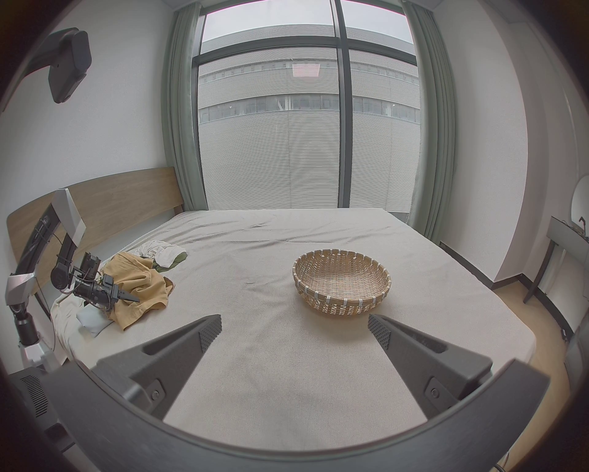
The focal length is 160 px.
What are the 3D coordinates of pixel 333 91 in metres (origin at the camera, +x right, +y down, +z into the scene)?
(0.349, -1.286, 1.085)

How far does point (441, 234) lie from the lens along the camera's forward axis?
1226mm

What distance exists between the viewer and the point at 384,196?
131.9 centimetres

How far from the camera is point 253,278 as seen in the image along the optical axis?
1.749 feet

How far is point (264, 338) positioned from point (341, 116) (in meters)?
1.58

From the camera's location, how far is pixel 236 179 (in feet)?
4.69

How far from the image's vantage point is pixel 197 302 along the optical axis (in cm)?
42.6

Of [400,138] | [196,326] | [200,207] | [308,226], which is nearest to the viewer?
[196,326]

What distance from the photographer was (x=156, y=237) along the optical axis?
34.24 inches

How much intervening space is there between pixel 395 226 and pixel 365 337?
867mm

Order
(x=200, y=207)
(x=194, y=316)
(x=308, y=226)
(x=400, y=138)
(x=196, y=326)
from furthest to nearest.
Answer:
(x=200, y=207) → (x=400, y=138) → (x=308, y=226) → (x=194, y=316) → (x=196, y=326)

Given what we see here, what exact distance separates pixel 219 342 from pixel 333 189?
1427 millimetres

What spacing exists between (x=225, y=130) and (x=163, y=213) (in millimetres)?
965

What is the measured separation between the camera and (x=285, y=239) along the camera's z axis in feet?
2.62

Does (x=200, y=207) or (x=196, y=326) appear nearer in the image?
(x=196, y=326)

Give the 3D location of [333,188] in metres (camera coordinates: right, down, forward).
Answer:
(0.364, -0.452, 1.436)

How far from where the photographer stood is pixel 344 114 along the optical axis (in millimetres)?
1087

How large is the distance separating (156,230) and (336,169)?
5.211 feet

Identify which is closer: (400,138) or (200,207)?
(400,138)

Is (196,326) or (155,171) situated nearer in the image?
(196,326)

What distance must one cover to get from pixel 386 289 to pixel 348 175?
1.17 meters

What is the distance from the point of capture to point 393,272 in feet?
1.70

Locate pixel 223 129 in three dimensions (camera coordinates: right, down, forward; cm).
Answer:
(-66.5, -100.8, 124.9)
